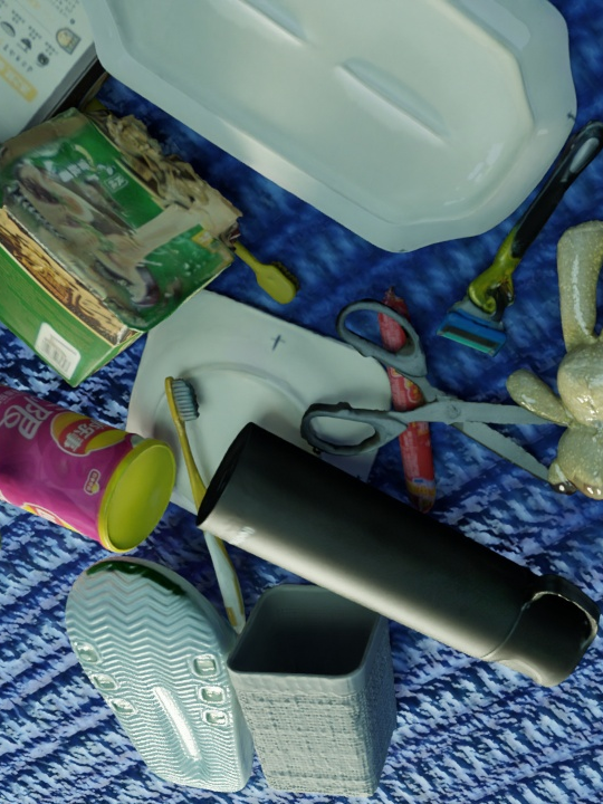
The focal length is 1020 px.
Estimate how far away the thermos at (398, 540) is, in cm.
60.9
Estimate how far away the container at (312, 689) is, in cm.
68.9
